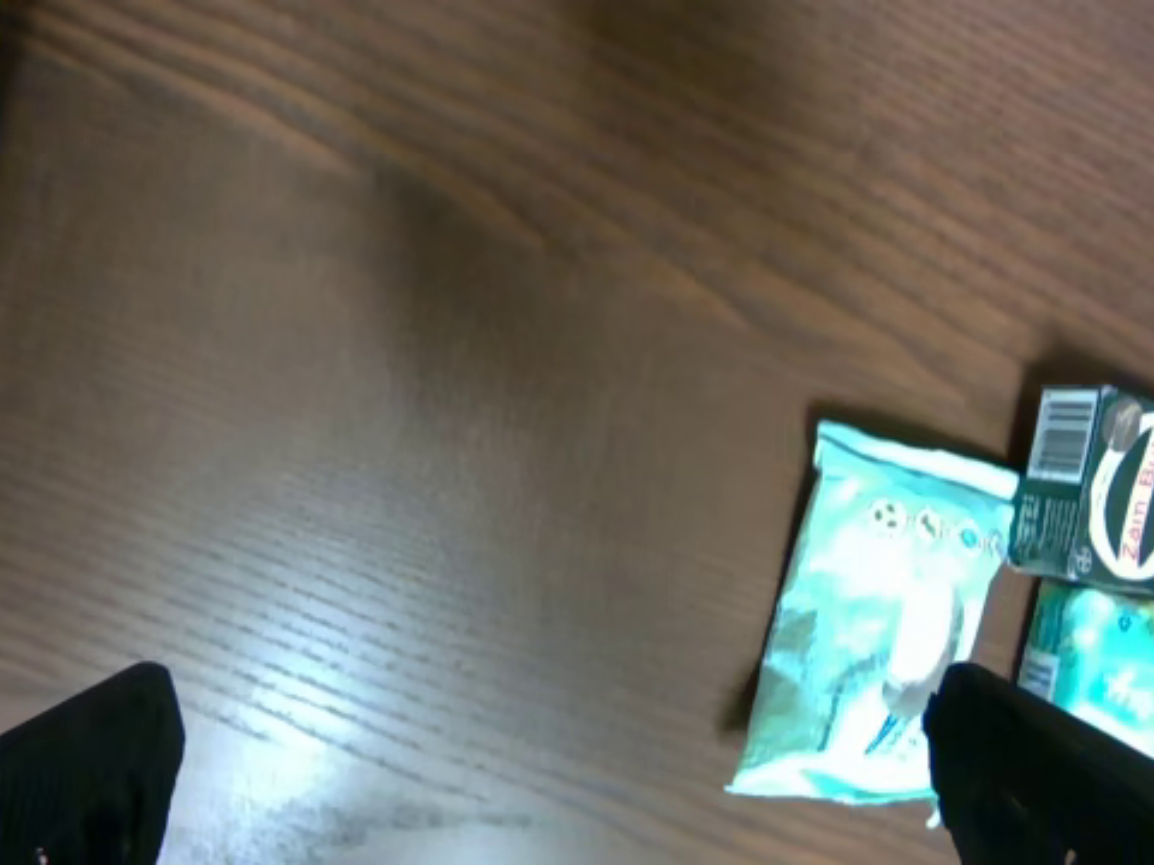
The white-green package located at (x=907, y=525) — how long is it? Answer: Roughly 11.6 centimeters.
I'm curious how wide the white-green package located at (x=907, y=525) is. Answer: Looks like 6.1 centimeters.
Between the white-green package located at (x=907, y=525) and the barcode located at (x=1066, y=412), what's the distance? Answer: Best guess: 7.0 centimeters.
